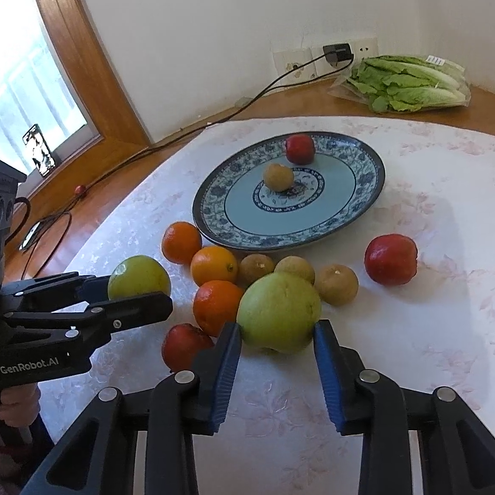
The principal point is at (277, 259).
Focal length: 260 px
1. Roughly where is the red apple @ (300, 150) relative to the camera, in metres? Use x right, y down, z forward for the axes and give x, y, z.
(0.021, -0.107, 0.235)
